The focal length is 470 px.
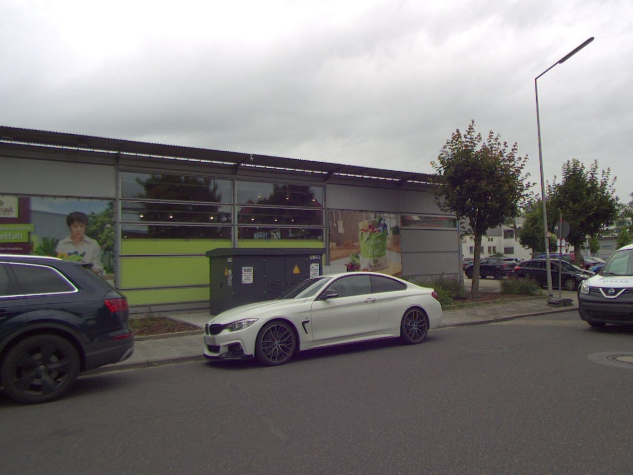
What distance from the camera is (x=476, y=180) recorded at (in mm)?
17447

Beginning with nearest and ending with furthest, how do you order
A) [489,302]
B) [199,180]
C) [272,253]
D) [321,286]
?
1. [321,286]
2. [272,253]
3. [489,302]
4. [199,180]

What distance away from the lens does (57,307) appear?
5.73 meters

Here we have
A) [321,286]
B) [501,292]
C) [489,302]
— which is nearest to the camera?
[321,286]

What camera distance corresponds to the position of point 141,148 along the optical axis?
49.3 feet

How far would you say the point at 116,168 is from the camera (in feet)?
49.0

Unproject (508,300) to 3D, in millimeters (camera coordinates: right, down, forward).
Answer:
(6492, 2062, 15301)

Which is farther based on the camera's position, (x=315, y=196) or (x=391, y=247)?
(x=315, y=196)

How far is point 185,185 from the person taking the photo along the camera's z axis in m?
19.9

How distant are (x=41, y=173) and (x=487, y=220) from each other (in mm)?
15314

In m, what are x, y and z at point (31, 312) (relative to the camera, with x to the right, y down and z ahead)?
(-3.25, 0.82, 5.60)

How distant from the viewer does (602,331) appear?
27.3 feet

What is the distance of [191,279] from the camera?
1592 cm

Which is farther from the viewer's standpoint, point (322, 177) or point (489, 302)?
point (322, 177)

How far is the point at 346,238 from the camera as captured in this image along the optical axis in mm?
18941

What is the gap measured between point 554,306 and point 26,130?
16336 millimetres

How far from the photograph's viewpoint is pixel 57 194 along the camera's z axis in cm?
1417

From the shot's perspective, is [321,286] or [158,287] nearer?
[321,286]

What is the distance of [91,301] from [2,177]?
9766 mm

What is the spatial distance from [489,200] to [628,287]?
29.3 feet

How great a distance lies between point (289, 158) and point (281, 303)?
9867 millimetres

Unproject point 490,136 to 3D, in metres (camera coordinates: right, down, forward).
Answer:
(6.97, -3.88, 18.15)

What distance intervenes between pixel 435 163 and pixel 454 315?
713 centimetres
